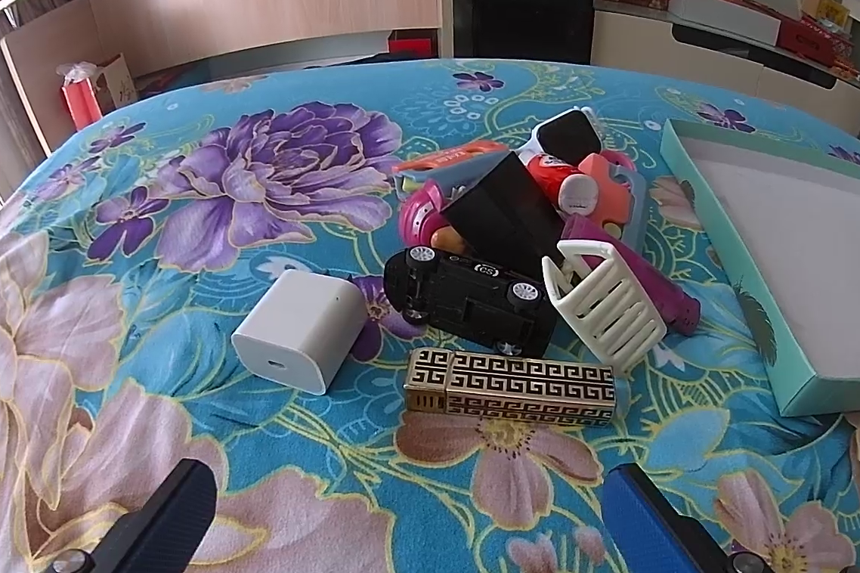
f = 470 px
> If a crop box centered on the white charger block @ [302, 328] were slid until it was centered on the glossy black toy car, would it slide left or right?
right
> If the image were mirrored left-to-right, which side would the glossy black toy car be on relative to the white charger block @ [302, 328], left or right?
left
